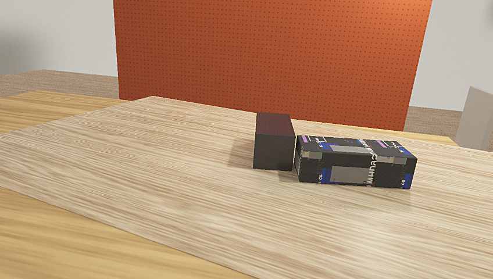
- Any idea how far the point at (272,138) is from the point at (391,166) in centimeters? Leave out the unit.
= 13.0
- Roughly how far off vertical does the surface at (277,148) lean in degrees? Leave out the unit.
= 0
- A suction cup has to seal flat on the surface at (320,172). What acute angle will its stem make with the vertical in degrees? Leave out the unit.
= 90
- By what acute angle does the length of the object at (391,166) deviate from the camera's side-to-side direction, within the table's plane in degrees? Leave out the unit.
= 1
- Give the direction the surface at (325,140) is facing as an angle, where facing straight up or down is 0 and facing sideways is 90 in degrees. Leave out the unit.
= 0
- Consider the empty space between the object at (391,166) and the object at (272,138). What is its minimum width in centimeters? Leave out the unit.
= 0.4
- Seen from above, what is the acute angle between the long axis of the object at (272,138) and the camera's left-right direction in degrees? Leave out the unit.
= 87
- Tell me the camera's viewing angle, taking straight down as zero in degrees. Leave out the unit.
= 71
